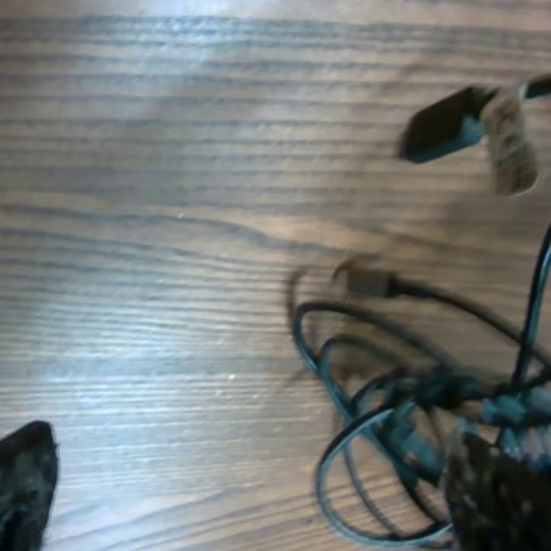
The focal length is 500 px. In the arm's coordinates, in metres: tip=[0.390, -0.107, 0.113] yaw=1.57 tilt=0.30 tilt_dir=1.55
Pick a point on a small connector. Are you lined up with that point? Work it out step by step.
Small connector: pixel (443, 132)
Spot straight below the gripper: (166, 231)
Offset right in the image ≈ 0.120 m
Offset up in the image ≈ 0.034 m
Image right, in the arm's axes = (cos(yaw), sin(yaw)) = (cos(1.57), sin(1.57)) = (0.001, 1.000)
Image up, in the arm's axes = (-sin(yaw), cos(yaw)) = (-1.000, 0.001)
Move = offset right × image right + offset up × image up = 0.120 × (0.001, 1.000) + 0.034 × (-1.000, 0.001) = (-0.034, 0.120) m
Target = tip + move = (0.390, -0.107) + (-0.034, 0.120) = (0.356, 0.013) m
Distance to move = √((-0.034)² + 0.120²) = 0.125 m
Lined up (within 0.02 m)? 0.125 ≥ 0.02, so no
